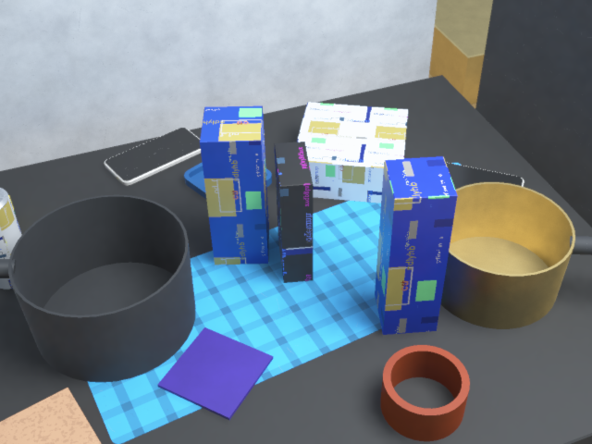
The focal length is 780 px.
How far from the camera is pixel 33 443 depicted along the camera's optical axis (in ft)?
2.641

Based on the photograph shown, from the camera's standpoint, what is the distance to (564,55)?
1188mm

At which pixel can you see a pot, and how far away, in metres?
(524, 246), 1.046 metres

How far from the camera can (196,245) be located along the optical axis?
1.068 metres

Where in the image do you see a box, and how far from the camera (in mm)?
(413, 243), 844 mm

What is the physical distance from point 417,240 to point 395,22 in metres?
0.639

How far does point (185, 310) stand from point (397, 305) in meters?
0.247

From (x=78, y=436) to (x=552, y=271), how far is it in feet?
1.806

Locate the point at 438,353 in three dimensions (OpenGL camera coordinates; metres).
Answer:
(0.158, -0.146, -0.860)

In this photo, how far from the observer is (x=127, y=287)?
1005 millimetres

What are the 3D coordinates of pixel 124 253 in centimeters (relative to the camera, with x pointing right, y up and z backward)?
(-22.4, -4.2, -102.9)

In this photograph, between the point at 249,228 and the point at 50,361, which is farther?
the point at 249,228

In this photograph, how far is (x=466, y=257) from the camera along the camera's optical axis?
1.034 meters

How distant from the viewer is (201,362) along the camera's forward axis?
91.2 cm

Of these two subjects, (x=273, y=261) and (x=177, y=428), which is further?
(x=273, y=261)

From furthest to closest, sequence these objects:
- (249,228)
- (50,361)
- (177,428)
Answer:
(249,228), (50,361), (177,428)

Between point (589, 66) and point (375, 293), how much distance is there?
0.484 m

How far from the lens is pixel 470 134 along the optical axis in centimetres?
125.0

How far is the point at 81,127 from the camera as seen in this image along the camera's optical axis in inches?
50.22
